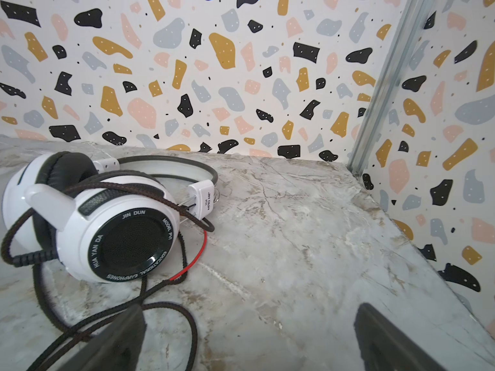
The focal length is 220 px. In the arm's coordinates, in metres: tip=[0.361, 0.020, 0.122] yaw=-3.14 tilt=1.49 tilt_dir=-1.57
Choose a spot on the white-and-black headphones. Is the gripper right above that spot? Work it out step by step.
White-and-black headphones: pixel (106, 227)
Going straight down, the gripper lands: below the image
Gap right in the image ≈ -0.106 m
Gap up in the image ≈ 0.073 m
Image right, in the arm's axes = (cos(yaw), sin(yaw)) = (cos(-3.14), sin(-3.14)) = (-1.000, -0.002)
Image up, in the arm's axes = (-sin(yaw), cos(yaw)) = (0.002, -1.000)
Move = gap right × image right + gap up × image up = -0.106 × (-1.000, -0.002) + 0.073 × (0.002, -1.000) = (0.106, -0.073) m
Goal = tip + move = (0.361, 0.020) + (0.106, -0.073) = (0.467, -0.053) m
Length of the move = √(0.106² + (-0.073)²) = 0.129 m
Lined up (within 0.02 m)? 0.129 ≥ 0.02, so no
